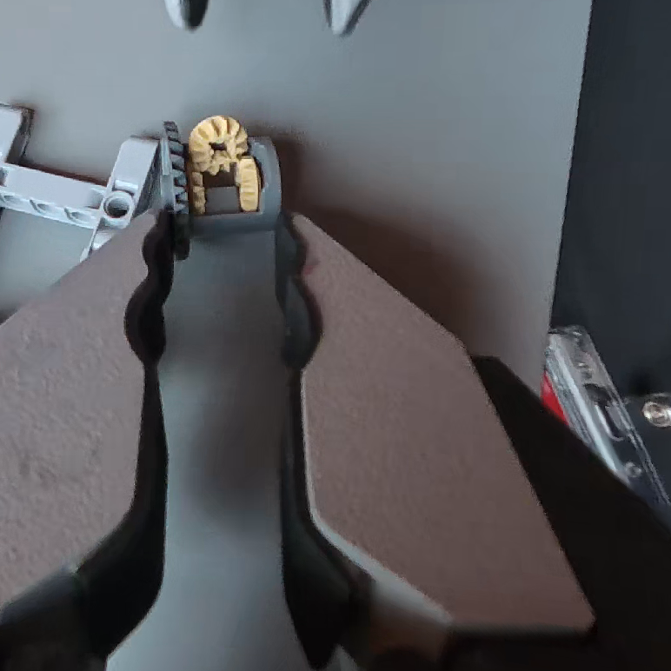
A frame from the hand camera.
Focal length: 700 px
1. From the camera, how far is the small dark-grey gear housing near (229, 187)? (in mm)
About 144 mm.
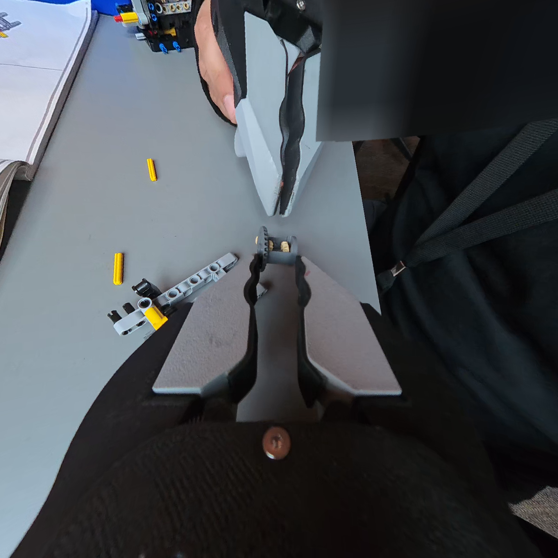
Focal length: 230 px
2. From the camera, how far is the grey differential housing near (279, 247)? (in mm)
About 155 mm.
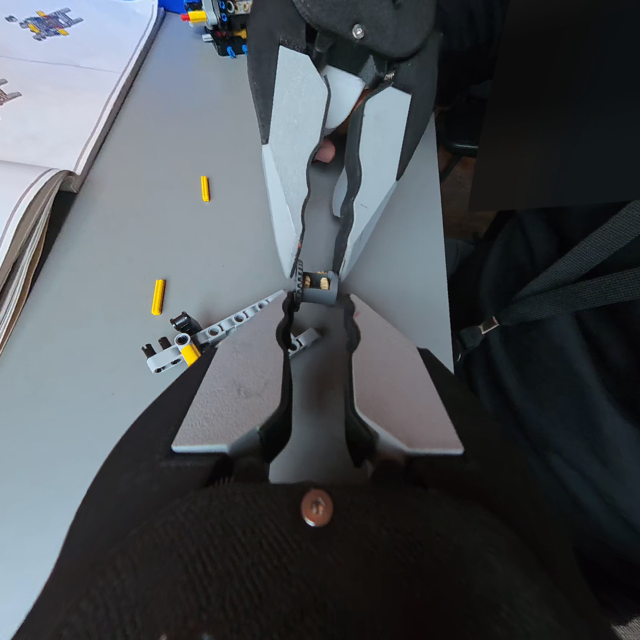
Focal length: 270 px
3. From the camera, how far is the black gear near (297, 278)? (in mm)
About 141 mm.
